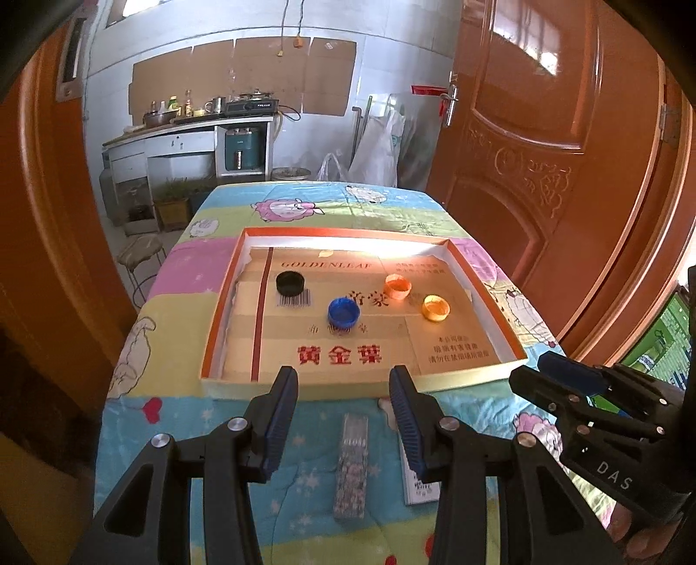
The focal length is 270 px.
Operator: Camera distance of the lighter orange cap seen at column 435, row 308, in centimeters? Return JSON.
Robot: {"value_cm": 28.4}
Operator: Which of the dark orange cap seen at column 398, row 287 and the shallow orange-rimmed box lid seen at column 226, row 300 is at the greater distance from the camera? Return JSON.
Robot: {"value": "dark orange cap"}
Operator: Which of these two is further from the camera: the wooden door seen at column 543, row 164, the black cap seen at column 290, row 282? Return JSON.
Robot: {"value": "wooden door"}
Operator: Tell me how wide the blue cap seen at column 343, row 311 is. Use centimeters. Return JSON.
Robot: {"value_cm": 3.1}
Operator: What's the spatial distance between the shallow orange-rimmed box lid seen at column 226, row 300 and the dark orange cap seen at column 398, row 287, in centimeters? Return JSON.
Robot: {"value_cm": 18.9}
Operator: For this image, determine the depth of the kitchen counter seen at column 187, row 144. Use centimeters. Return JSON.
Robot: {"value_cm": 117.6}
